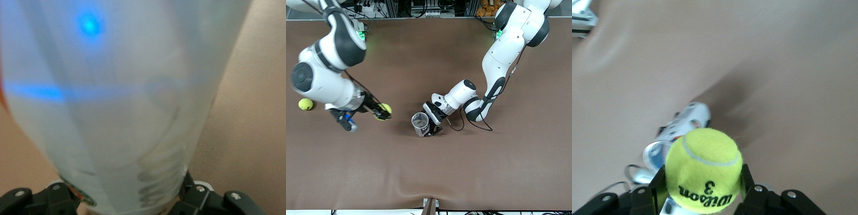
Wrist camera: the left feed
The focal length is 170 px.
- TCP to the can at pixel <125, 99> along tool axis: 2.8 cm
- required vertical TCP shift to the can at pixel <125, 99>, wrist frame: 7.1 cm up
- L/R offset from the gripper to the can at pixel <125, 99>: 1.0 cm left
